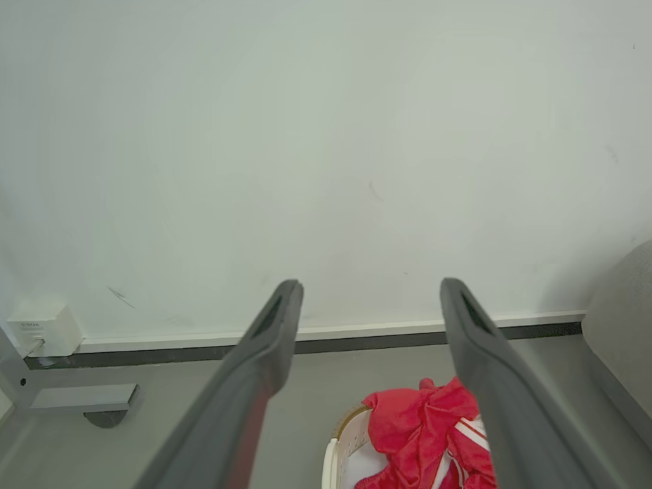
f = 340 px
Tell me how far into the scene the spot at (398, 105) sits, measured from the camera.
52.9 cm.
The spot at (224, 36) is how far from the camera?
49.0 cm.
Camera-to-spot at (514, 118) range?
53.5 cm.
